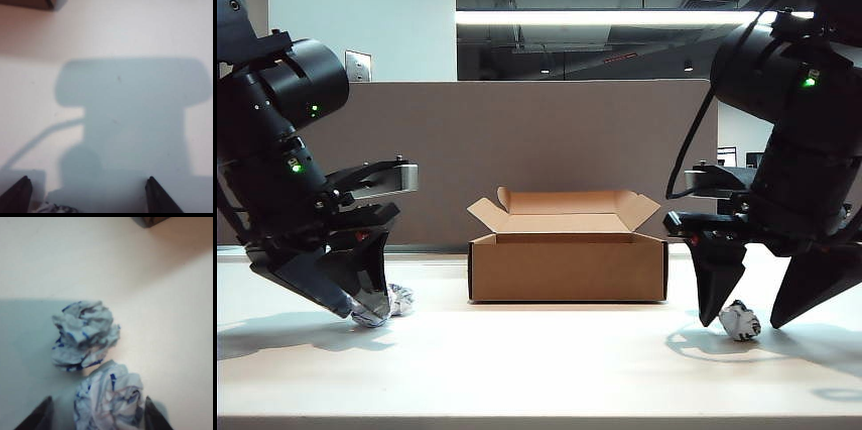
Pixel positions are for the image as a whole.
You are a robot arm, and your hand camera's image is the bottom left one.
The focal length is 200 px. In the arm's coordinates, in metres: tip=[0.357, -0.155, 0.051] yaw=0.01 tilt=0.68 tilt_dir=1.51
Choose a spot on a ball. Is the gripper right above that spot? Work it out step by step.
Ball: at (109, 401)
Where the gripper would land: (98, 404)
Gap right in the image ≈ 0.005 m
Gap up in the image ≈ 0.002 m
Image right, in the arm's axes = (cos(yaw), sin(yaw)) = (cos(0.01), sin(0.01)) = (1.000, 0.010)
Image up, in the arm's axes = (-sin(yaw), cos(yaw)) = (-0.010, 1.000)
Move = gap right × image right + gap up × image up = 0.005 × (1.000, 0.010) + 0.002 × (-0.010, 1.000) = (0.005, 0.002) m
Target = tip + move = (0.357, -0.155) + (0.005, 0.002) = (0.362, -0.153) m
Distance to move = √(0.005² + 0.002²) = 0.005 m
Lined up (within 0.02 m)? 0.005 < 0.02, so yes
